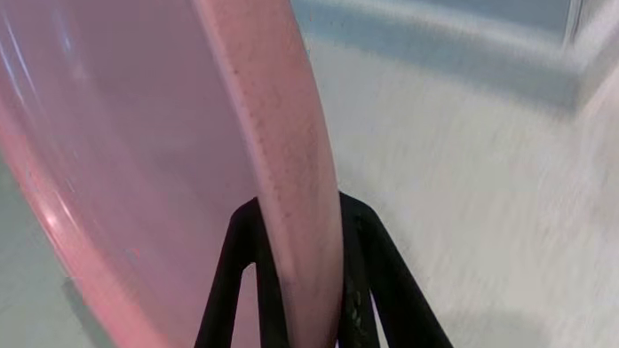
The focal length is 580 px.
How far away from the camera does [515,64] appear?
436mm

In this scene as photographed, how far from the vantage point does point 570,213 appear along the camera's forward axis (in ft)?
1.210

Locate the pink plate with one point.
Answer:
(146, 112)

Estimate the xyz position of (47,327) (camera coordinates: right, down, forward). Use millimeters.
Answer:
(-187, 109, 387)

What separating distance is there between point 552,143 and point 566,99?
3.4cm

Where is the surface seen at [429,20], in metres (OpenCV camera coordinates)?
(0.092, -0.118, 0.476)

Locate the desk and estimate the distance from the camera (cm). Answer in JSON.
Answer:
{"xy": [528, 245], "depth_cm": 35.7}

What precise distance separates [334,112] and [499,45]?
0.131 metres

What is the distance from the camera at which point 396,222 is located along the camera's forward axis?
389mm

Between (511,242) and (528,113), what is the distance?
118mm

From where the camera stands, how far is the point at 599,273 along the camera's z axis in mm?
336

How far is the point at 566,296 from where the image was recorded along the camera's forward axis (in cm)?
33.0

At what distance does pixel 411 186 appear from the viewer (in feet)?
1.341

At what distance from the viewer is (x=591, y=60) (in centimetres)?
41.1

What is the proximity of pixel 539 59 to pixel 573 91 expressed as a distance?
0.031m

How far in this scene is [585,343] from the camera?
1.014 ft
